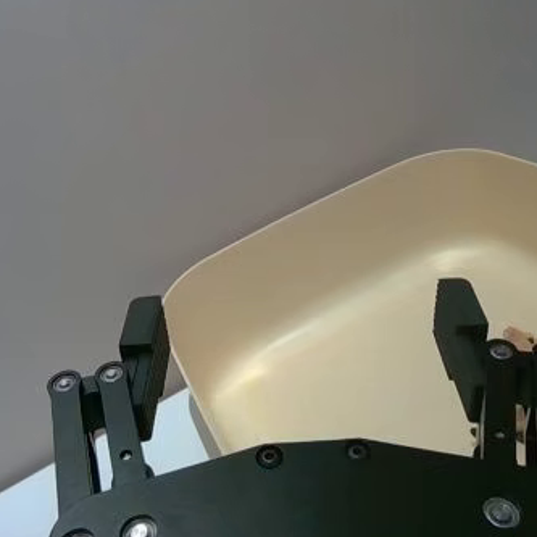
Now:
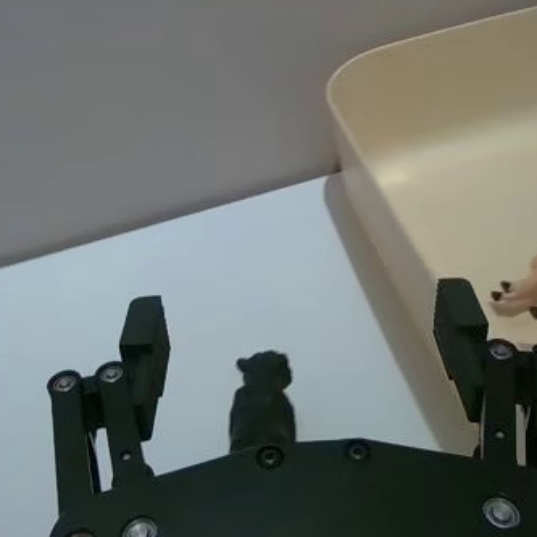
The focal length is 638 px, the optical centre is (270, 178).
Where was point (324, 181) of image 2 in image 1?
[190, 390]
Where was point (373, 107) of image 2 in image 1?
[214, 312]
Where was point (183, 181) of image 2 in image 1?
[45, 426]
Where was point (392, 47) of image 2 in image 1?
[218, 254]
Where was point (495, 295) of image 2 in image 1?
hidden
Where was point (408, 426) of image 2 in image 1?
out of view
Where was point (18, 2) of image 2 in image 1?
out of view
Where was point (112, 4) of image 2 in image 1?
out of view
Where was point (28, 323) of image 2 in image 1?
out of view
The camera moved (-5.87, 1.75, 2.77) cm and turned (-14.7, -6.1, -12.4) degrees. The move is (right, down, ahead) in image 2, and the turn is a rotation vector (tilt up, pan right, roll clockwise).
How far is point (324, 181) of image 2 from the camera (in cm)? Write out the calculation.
In image 1: (190, 390)
Lens distortion: small
Without the rotation = (190, 390) rotated by (14.7, 6.1, 12.4) degrees = (236, 205)
Shift in x = 236 - 324 = -88 px
Pixels from centre = 236 - 270 = -34 px
Depth = (focal length * move right - pixels from centre * move ahead) / shift = (638 * (-5.87) - (-34) * 2.77) / (-88) = (-3745.06 - (-94.18)) / (-88) = -3650.88 / (-88) = 41.5 cm
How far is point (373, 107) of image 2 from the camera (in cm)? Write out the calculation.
In image 1: (214, 312)
Lens distortion: small
Without the rotation = (214, 312) rotated by (14.7, 6.1, 12.4) degrees = (273, 140)
Shift in x = 273 - 373 = -100 px
Pixels from centre = 273 - 270 = 3 px
Depth = (focal length * move right - pixels from centre * move ahead) / shift = (638 * (-5.87) - 3 * 2.77) / (-100) = (-3745.06 - 8.31) / (-100) = -3753.37 / (-100) = 37.5 cm
